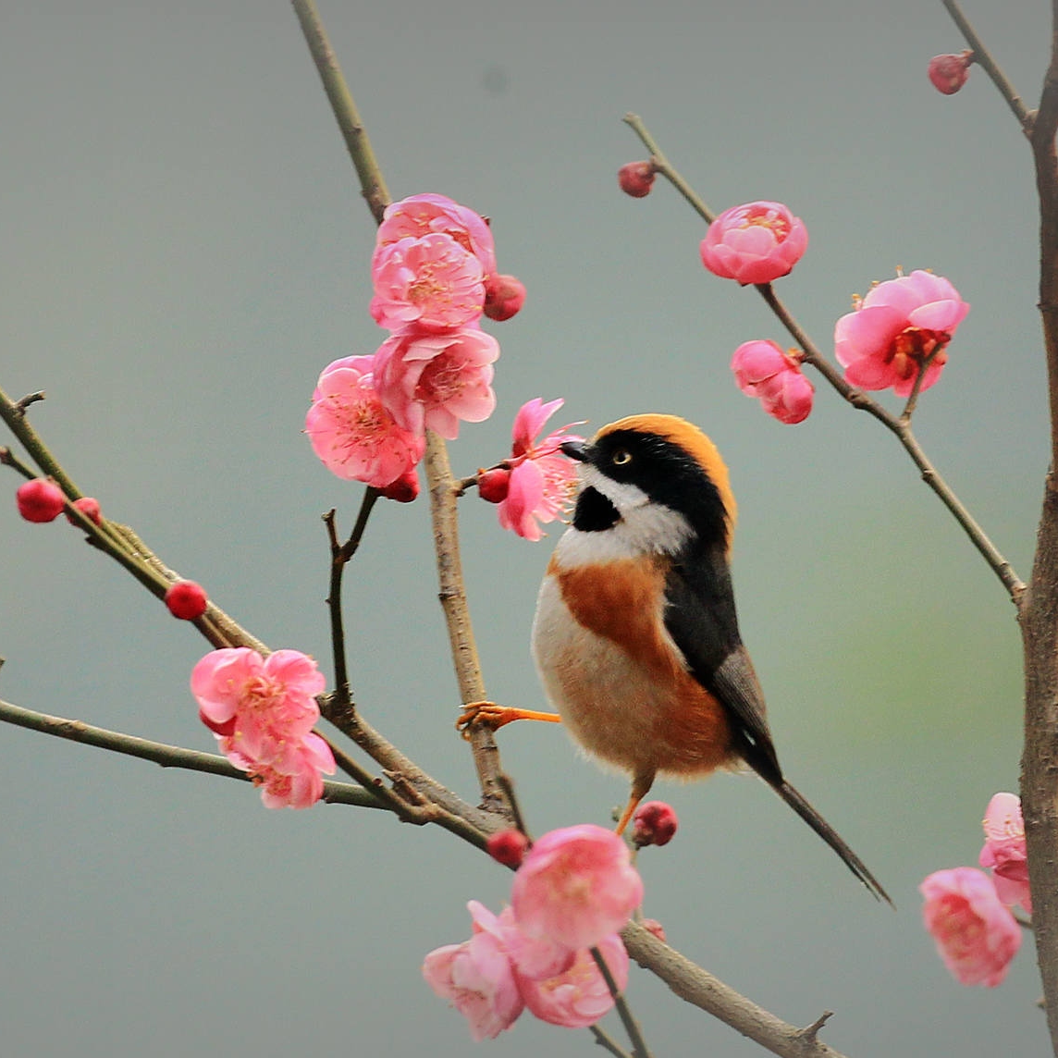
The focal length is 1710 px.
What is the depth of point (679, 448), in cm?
34.6
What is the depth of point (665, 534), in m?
0.353
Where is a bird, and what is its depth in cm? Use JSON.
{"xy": [653, 623], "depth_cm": 34.7}
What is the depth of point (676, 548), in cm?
35.4
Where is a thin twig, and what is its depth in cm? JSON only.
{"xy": [850, 390], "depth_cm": 27.2}
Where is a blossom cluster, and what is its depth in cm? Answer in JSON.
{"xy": [435, 370], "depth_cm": 26.6}
